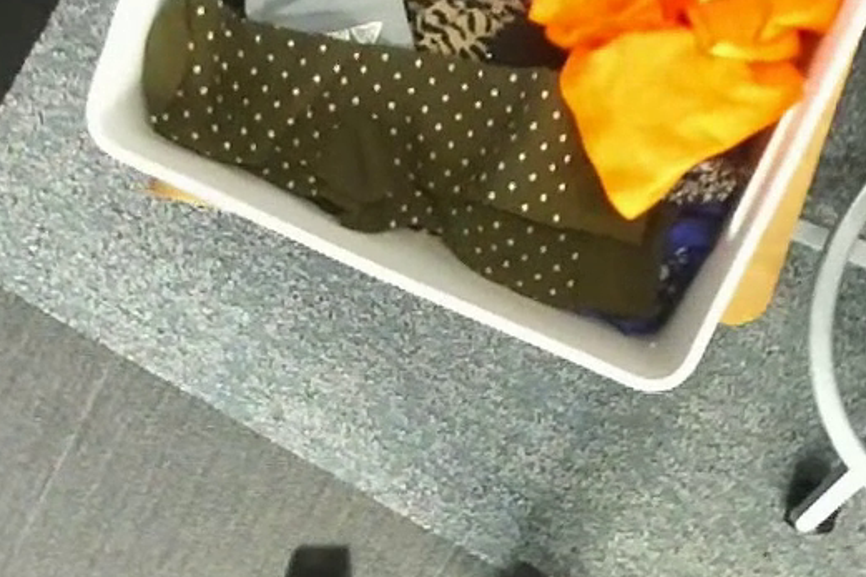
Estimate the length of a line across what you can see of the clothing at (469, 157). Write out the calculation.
True size ≈ 34.1 cm
Edges: (150, 35), (662, 232)
Size in the image = √((662 - 150)² + (232 - 35)²) = 549 px
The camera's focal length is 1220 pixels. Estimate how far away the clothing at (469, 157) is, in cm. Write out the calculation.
Distance from the camera = focal length × true size / size in the image = 1220 × 34.1 / 549 = 75.8 cm
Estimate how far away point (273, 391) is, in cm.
169.7
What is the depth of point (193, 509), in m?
1.755
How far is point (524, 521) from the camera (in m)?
1.709
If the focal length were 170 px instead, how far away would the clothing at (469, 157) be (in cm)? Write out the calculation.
Distance from the camera = focal length × true size / size in the image = 170 × 34.1 / 549 = 10.6 cm
